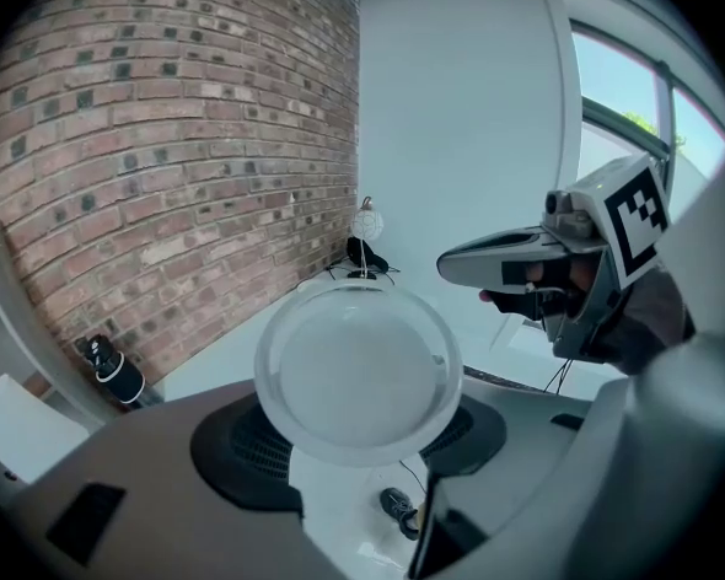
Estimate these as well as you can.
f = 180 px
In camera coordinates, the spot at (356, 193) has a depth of 104 centimeters.
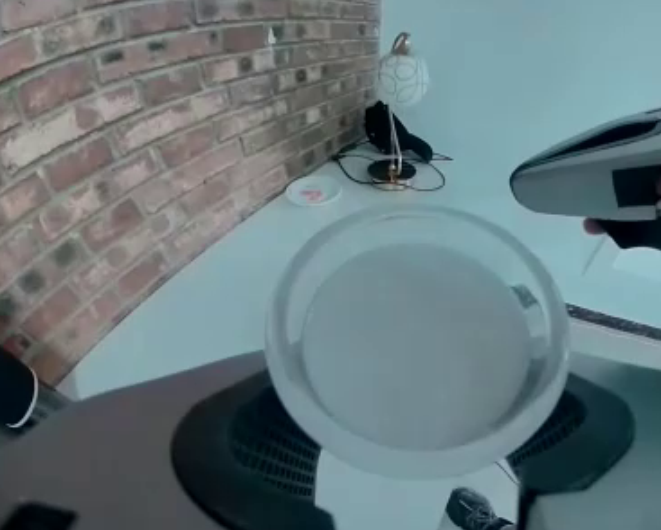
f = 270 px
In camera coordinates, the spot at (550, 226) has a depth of 83 centimeters.
